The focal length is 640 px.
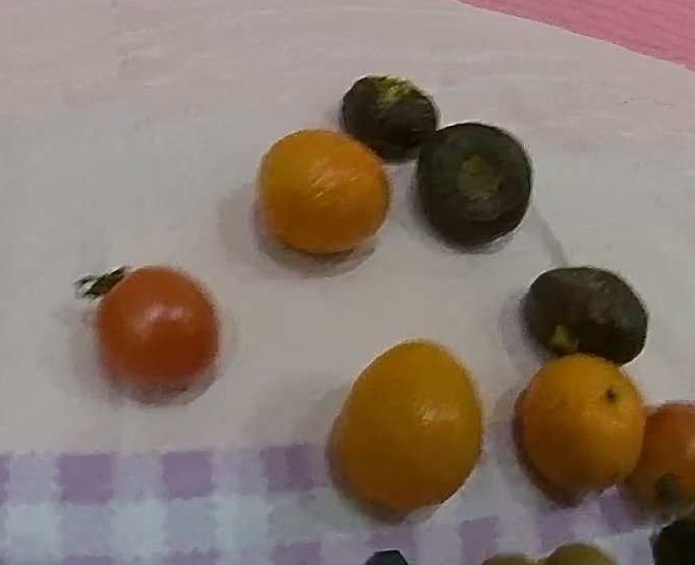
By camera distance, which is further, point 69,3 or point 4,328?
point 69,3

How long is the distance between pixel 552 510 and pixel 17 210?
0.18 metres

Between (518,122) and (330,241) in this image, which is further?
(518,122)

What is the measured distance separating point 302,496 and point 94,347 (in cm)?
6.8

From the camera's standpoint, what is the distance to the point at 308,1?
11.62 inches

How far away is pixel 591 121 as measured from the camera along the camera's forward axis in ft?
0.96

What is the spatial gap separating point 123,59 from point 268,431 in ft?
0.55

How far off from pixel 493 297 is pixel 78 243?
133 millimetres

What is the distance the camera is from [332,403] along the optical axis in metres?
0.17

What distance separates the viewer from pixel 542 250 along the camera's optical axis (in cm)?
22.7

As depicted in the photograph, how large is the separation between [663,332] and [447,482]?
0.13 metres

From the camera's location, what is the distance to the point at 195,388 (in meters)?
0.16

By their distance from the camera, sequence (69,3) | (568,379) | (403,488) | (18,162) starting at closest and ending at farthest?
(403,488) < (568,379) < (18,162) < (69,3)

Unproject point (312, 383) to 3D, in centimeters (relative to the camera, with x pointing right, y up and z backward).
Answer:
(-0.9, -2.7, -17.2)

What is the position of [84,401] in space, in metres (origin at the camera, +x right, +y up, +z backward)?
(-0.066, -0.030, -0.149)

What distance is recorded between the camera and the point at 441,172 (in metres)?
0.21

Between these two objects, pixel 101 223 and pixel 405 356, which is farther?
pixel 101 223

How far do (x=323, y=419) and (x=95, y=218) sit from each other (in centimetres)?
9.3

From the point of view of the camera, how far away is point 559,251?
0.749ft

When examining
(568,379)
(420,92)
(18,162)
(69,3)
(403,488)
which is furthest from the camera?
(69,3)

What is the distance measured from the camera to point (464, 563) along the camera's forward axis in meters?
0.15

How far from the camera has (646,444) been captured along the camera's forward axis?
17.1cm

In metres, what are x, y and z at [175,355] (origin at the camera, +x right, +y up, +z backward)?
(-0.040, -0.017, -0.146)
